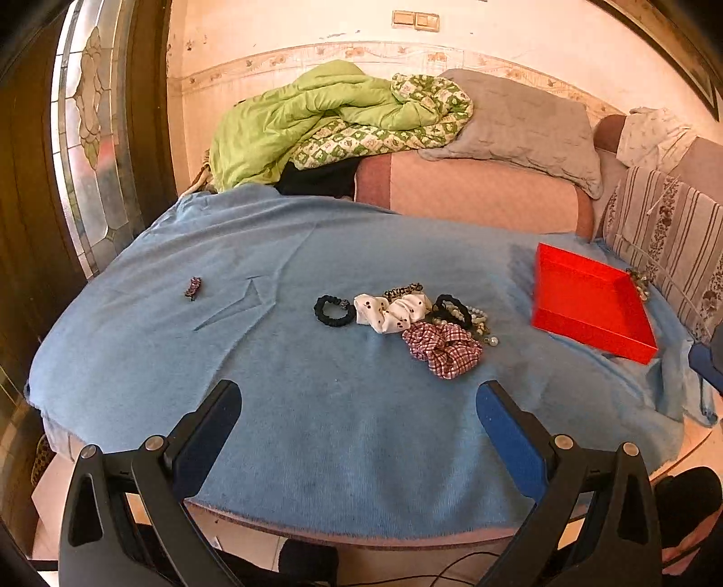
From the surface at 221,286 to the surface at 485,338 it is 38 cm.
The nearer to the camera, of the surface at 519,263 and the surface at 325,450, is the surface at 325,450.
The vector from the surface at 554,301 to the surface at 302,309 has a length of 40 cm.
Comparing the surface at 485,338 with the surface at 221,286, the nearer to the camera is the surface at 485,338.
Of the two, the surface at 400,226 and the surface at 554,301, the farther is the surface at 400,226.
